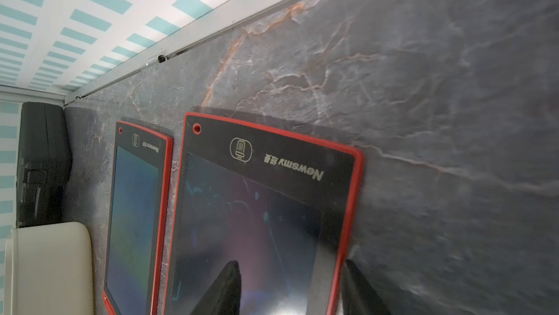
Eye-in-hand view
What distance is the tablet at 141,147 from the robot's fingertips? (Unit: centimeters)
Approx. 20.9 centimeters

